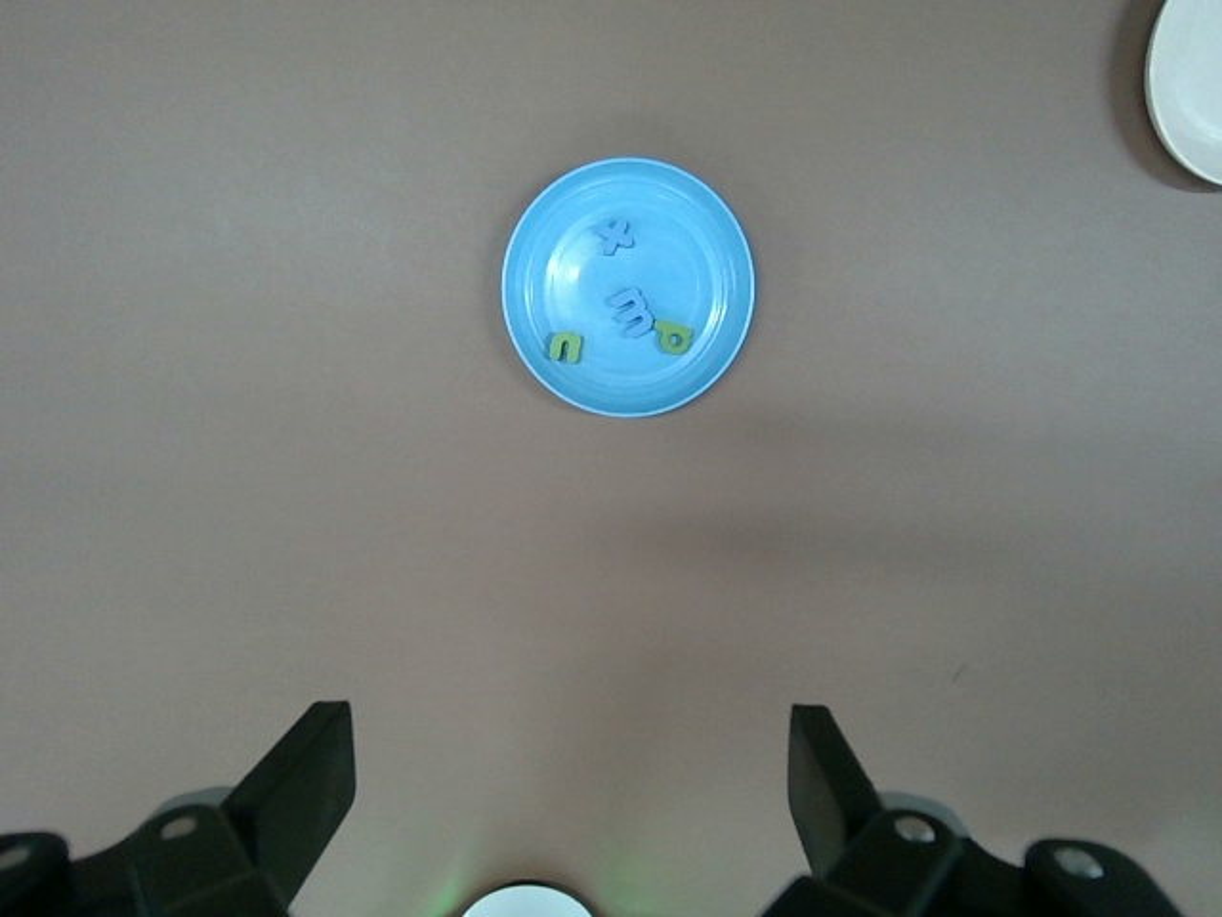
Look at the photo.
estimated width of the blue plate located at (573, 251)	20.1 cm
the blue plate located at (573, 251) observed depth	59.1 cm
